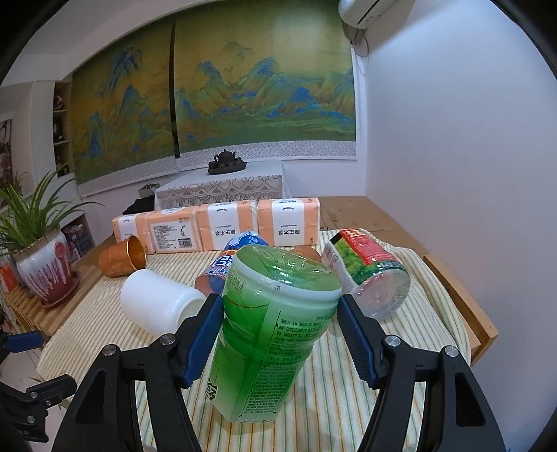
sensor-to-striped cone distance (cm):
not in view
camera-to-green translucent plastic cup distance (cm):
9
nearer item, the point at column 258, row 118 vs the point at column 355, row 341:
point at column 355, row 341
